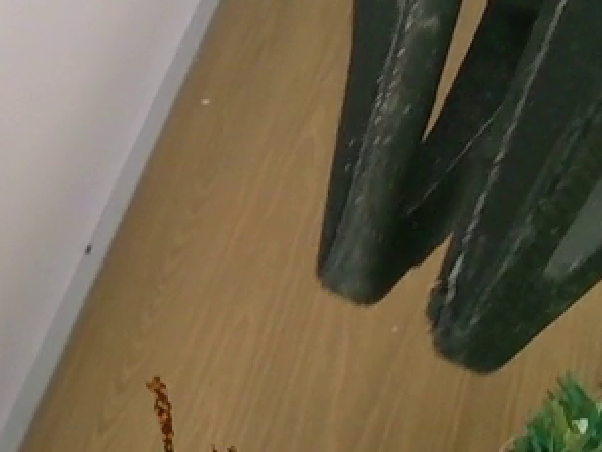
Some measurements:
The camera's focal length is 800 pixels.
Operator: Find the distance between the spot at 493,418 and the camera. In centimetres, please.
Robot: Roughly 45 cm from the viewpoint.
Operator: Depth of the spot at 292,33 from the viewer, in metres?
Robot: I'd estimate 0.69 m.
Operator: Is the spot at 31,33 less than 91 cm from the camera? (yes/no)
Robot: Yes
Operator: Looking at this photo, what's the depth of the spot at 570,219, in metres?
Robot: Maybe 0.10 m.
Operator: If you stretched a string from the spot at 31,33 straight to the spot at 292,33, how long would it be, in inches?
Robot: I'd say 9 in.
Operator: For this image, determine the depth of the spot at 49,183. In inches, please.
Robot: About 24 in.
